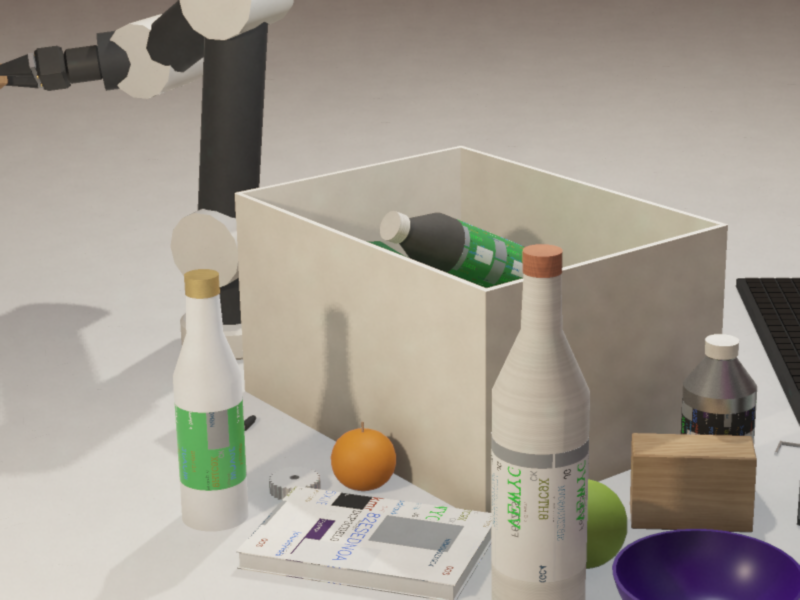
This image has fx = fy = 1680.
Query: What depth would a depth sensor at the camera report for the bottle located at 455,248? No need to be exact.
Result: Around 1.7 m
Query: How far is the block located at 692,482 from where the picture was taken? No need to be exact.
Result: Around 1.5 m
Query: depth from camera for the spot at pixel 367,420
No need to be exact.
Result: Around 1.6 m
